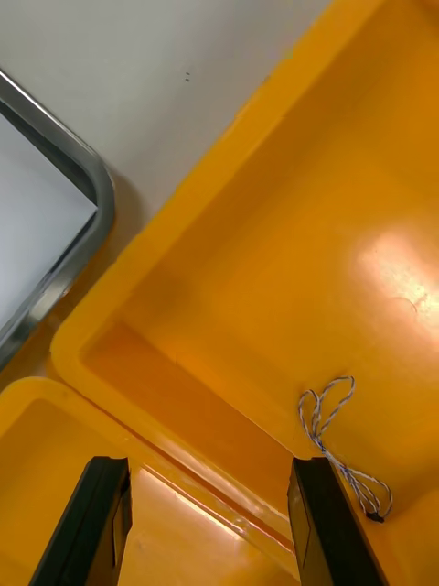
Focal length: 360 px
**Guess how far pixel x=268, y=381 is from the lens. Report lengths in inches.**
10.9 inches

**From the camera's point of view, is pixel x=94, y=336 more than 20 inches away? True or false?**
false

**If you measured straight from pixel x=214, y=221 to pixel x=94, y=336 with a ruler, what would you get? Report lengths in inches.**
4.2 inches

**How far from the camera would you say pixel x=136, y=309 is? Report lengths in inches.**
10.3 inches

